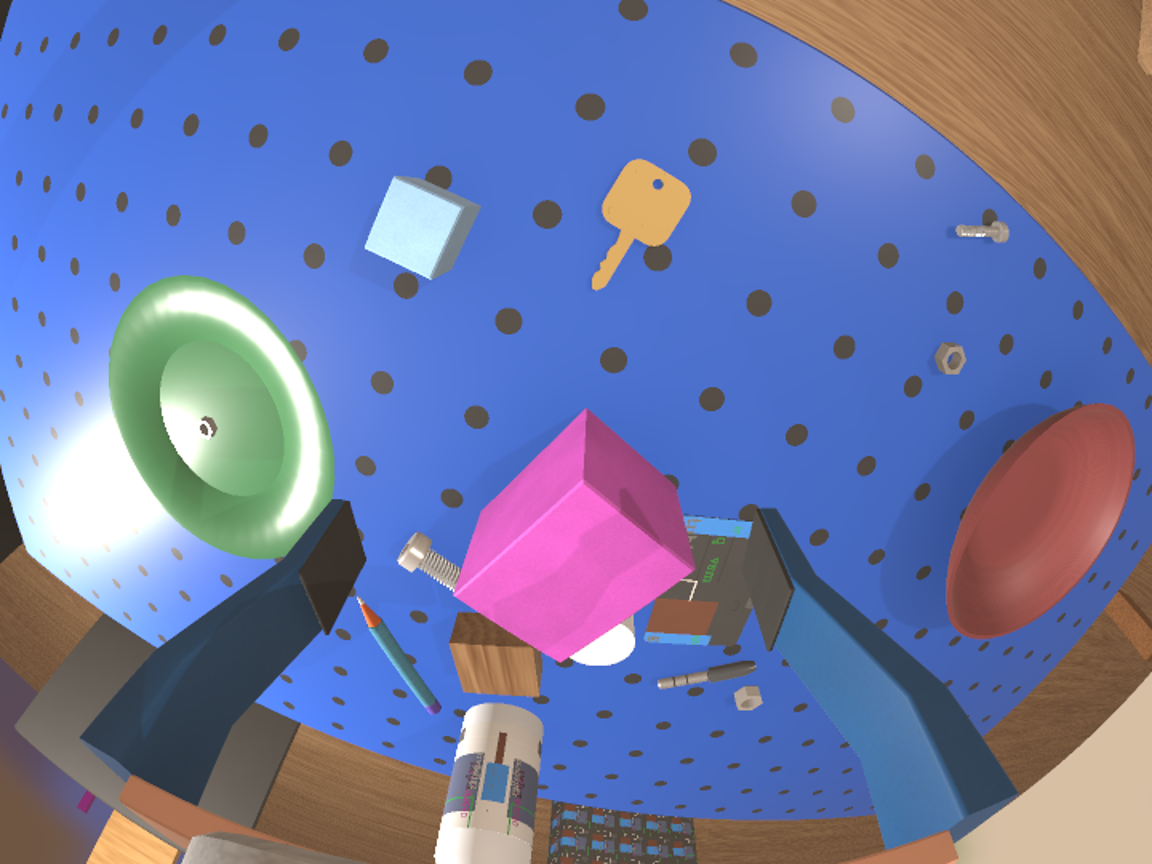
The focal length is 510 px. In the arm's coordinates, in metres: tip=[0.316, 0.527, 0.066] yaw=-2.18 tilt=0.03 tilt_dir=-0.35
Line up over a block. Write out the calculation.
Block: at (576, 543)
Spot straight below the gripper: (566, 404)
Offset right in the image ≈ 0.006 m
Offset up in the image ≈ -0.025 m
Image right, in the arm's axes = (cos(yaw), sin(yaw)) = (cos(-2.18), sin(-2.18)) = (-0.572, -0.820)
Image up, in the arm's axes = (-sin(yaw), cos(yaw)) = (0.820, -0.572)
Move = offset right * image right + offset up * image up = 0.006 * (-0.572, -0.820) + (-0.025) * (0.820, -0.572) = (-0.024, 0.009) m
Goal = tip + move = (0.316, 0.527) + (-0.024, 0.009) = (0.292, 0.536) m
Length of the move = sqrt((-0.024)^2 + 0.009^2) = 0.026 m
Lined up already (within 0.02 m)? 0.026 >= 0.02, so no
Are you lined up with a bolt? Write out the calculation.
Bolt: at (428, 560)
Spot straight below the gripper: (566, 404)
Offset right in the image ≈ -0.065 m
Offset up in the image ≈ -0.073 m
Image right, in the arm's axes = (cos(yaw), sin(yaw)) = (cos(-2.18), sin(-2.18)) = (-0.572, -0.820)
Image up, in the arm's axes = (-sin(yaw), cos(yaw)) = (0.820, -0.572)
Move = offset right * image right + offset up * image up = -0.065 * (-0.572, -0.820) + (-0.073) * (0.820, -0.572) = (-0.023, 0.095) m
Goal = tip + move = (0.316, 0.527) + (-0.023, 0.095) = (0.293, 0.622) m
Length of the move = sqrt((-0.023)^2 + 0.095^2) = 0.098 m
Lined up (within 0.02 m)? 0.098 >= 0.02, so no
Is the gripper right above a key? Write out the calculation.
Key: at (640, 212)
Spot straight below the gripper: (566, 404)
Offset right in the image ≈ 0.026 m
Offset up in the image ≈ 0.076 m
Image right, in the arm's axes = (cos(yaw), sin(yaw)) = (cos(-2.18), sin(-2.18)) = (-0.572, -0.820)
Image up, in the arm's axes = (-sin(yaw), cos(yaw)) = (0.820, -0.572)
Move = offset right * image right + offset up * image up = 0.026 * (-0.572, -0.820) + 0.076 * (0.820, -0.572) = (0.047, -0.065) m
Goal = tip + move = (0.316, 0.527) + (0.047, -0.065) = (0.363, 0.462) m
Length of the move = sqrt(0.047^2 + (-0.065)^2) = 0.080 m
Lined up (within 0.02 m)? 0.080 >= 0.02, so no
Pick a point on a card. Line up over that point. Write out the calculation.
Card: at (708, 591)
Spot straight below the gripper: (566, 404)
Offset right in the image ≈ 0.071 m
Offset up in the image ≈ -0.099 m
Image right, in the arm's axes = (cos(yaw), sin(yaw)) = (cos(-2.18), sin(-2.18)) = (-0.572, -0.820)
Image up, in the arm's axes = (-sin(yaw), cos(yaw)) = (0.820, -0.572)
Move = offset right * image right + offset up * image up = 0.071 * (-0.572, -0.820) + (-0.099) * (0.820, -0.572) = (-0.122, -0.002) m
Goal = tip + move = (0.316, 0.527) + (-0.122, -0.002) = (0.194, 0.525) m
Length of the move = sqrt((-0.122)^2 + (-0.002)^2) = 0.122 m
Lined up already (within 0.02 m)? 0.122 >= 0.02, so no
